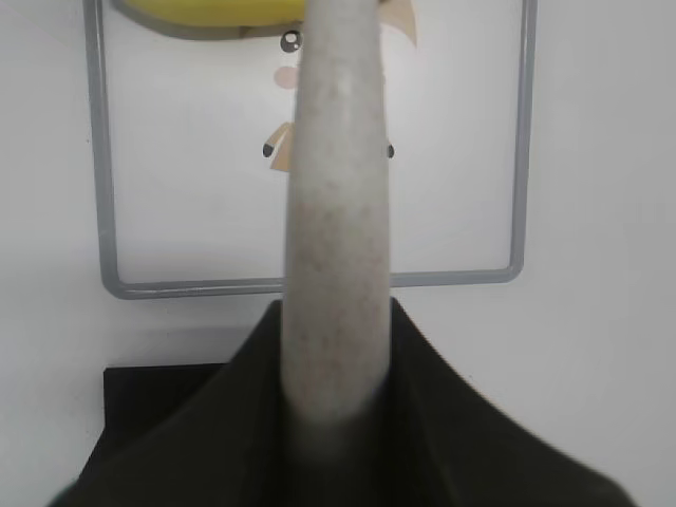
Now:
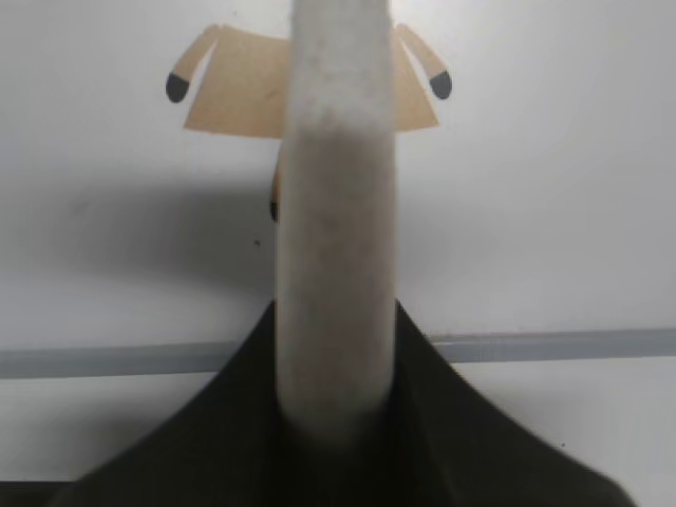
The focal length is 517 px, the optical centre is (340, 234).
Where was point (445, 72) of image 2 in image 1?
[390, 145]
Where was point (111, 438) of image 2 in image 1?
[216, 335]
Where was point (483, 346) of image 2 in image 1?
[411, 278]
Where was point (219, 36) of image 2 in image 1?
[288, 128]
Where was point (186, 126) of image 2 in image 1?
[271, 168]
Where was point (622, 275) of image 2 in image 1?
[474, 240]
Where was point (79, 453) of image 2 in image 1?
[197, 344]
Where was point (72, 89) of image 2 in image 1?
[217, 150]
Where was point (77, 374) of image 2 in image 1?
[201, 297]
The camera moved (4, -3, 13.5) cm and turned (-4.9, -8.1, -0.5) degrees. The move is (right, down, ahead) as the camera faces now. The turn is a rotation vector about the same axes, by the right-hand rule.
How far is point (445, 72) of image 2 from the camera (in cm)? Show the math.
Match in image 1: (390, 145)
Lens distortion: small
With the camera's turn undone = (390, 145) rotated by (4.9, 8.1, 0.5) degrees = (468, 97)
Parallax in y = 97 - 72 = 25 px
Pixels from centre = 97 - 234 = -137 px
Depth = (focal length × move down - pixels from centre × move ahead) / parallax = (517 × (-3) - (-137) × 13.5) / 25 = (-1551 - (-1849.5)) / 25 = 298.5 / 25 = 11.9 cm
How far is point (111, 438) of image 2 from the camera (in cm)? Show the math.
Match in image 1: (216, 335)
Lens distortion: small
With the camera's turn undone = (216, 335) rotated by (4.9, 8.1, 0.5) degrees = (292, 287)
Parallax in x = 292 - 111 = 181 px
Pixels from centre = 292 - 340 = -48 px
Depth = (focal length × move right - pixels from centre × move ahead) / parallax = (517 × 4 - (-48) × 13.5) / 181 = (2068 - (-648)) / 181 = 2716 / 181 = 15.0 cm
